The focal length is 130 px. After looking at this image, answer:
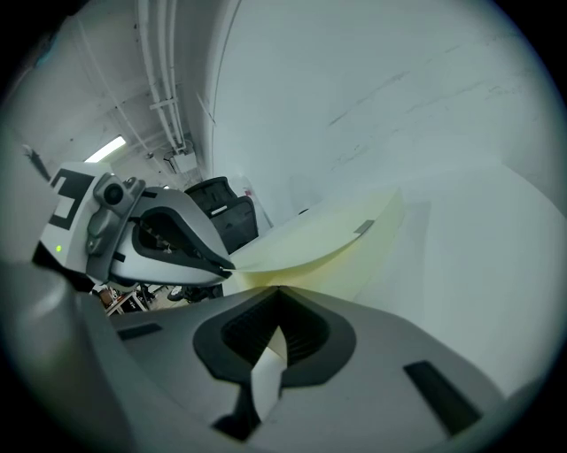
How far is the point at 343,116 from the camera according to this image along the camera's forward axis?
39.7 centimetres

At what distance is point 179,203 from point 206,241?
49 mm

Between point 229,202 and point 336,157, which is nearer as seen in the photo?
point 336,157

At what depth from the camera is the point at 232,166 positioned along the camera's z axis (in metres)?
1.63

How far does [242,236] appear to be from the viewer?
0.86 metres

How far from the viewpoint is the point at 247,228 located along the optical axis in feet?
2.91

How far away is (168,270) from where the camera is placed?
0.08m

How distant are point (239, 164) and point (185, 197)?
4.946 feet

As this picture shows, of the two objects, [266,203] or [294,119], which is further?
[266,203]

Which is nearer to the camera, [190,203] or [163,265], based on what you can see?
[163,265]

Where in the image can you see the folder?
(306, 251)

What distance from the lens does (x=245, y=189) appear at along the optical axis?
1465 millimetres

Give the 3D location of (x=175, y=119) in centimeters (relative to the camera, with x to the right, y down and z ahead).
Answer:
(-172.0, -172.8, 147.7)

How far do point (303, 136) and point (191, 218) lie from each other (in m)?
0.69

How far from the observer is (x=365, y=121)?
351 mm

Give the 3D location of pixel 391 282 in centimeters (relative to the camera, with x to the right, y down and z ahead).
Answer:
(13.4, 7.1, 12.9)

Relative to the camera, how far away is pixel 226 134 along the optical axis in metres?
1.28

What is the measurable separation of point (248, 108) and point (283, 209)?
0.85 meters
